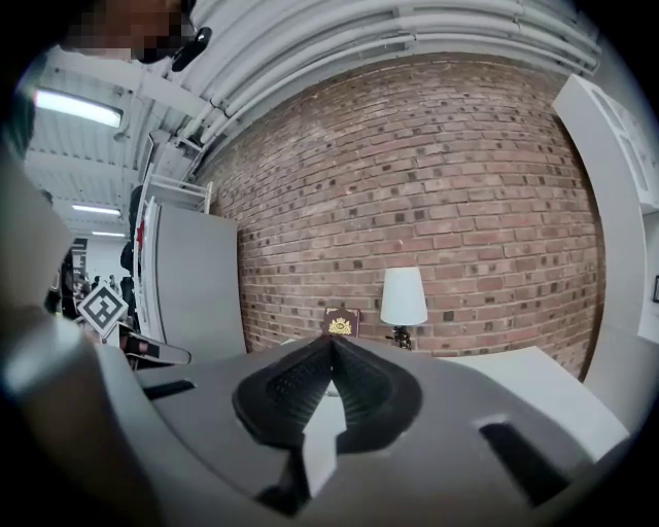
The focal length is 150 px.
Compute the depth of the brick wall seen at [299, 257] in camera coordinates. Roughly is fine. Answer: 81 cm
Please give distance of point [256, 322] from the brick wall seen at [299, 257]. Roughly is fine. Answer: 58 cm
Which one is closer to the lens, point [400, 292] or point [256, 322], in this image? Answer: point [400, 292]
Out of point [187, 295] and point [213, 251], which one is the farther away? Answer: point [213, 251]
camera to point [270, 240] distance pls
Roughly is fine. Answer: 91 cm
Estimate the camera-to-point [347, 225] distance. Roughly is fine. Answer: 69 cm
